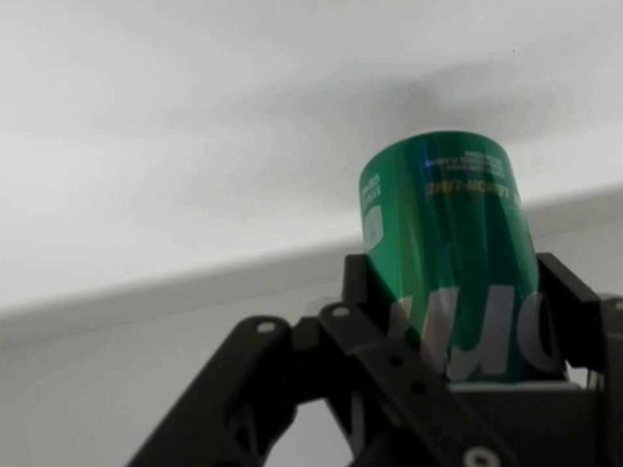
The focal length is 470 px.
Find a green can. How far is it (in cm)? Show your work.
Location: (450, 250)
Edge pixels: (382, 287), (532, 245)
Size in the image = √((532 - 382)² + (287 - 245)²) = 156 px
Physical size ≈ 4.8 cm
Depth = focal length · physical size / size in the image = 470 · 4.8 / 156 = 14.5 cm
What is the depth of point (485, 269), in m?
0.131
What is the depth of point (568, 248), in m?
0.446
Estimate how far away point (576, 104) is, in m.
0.272
